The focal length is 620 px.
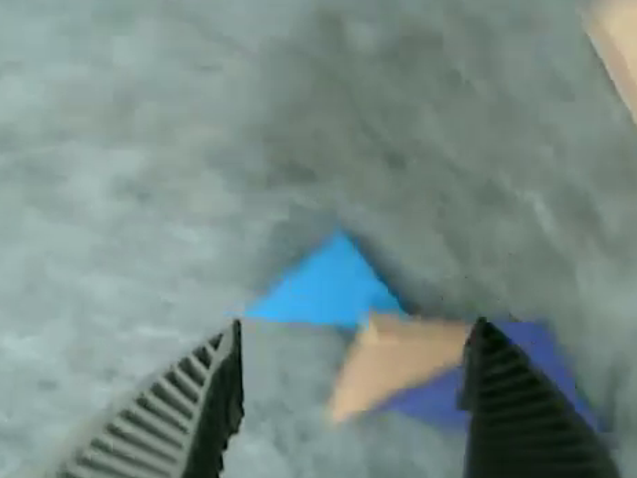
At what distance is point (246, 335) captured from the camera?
17.9 cm

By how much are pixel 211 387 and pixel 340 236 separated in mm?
80

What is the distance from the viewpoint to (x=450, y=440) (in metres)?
0.179

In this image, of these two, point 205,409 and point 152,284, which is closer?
point 205,409

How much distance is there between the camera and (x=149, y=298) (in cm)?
17.9

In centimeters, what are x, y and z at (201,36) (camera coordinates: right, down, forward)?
(-3.3, -5.7, 17.5)

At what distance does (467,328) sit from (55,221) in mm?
121

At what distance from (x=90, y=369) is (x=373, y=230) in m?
0.092

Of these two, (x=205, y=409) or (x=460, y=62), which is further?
(x=460, y=62)

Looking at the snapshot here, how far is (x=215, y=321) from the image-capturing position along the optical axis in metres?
0.179

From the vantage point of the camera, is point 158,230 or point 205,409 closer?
point 205,409

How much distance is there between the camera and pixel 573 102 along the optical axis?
0.566 feet

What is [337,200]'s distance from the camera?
0.175 metres

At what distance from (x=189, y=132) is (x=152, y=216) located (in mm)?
26

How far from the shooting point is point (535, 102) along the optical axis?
173 mm

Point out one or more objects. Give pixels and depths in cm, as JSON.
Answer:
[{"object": "light blue triangle", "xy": [325, 288], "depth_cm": 17.4}]

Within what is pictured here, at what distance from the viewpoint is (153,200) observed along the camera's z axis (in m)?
0.177

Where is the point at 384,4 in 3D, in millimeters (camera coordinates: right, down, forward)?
(18, -65, 173)
